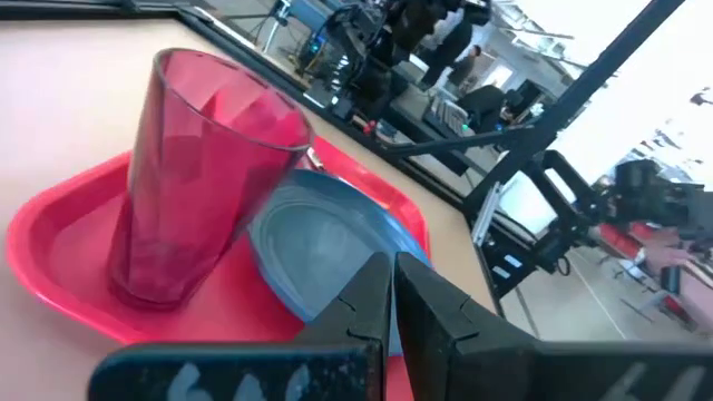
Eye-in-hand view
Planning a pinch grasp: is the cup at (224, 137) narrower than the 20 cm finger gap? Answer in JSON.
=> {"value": true}
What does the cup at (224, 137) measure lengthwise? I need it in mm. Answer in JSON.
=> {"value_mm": 160}
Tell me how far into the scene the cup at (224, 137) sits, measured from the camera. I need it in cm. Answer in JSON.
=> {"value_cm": 16.4}
